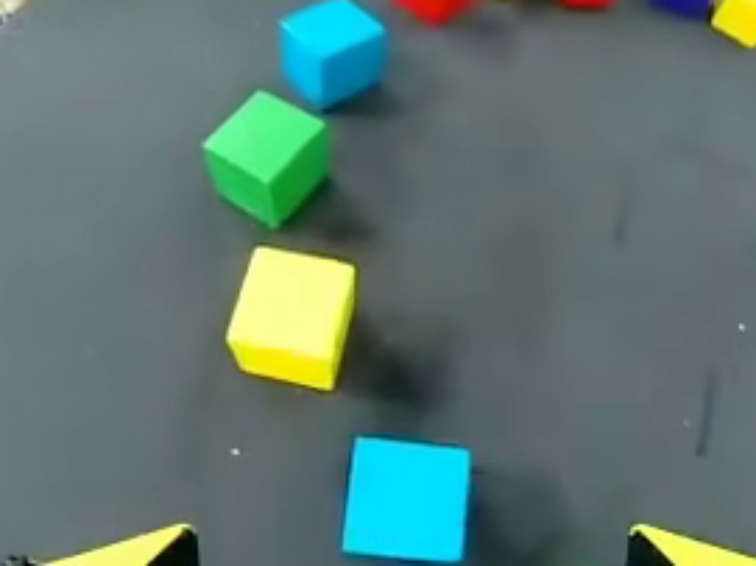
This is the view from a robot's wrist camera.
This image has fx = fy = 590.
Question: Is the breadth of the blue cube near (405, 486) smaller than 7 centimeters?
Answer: yep

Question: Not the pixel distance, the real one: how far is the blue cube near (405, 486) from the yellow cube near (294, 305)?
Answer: about 5.8 centimeters

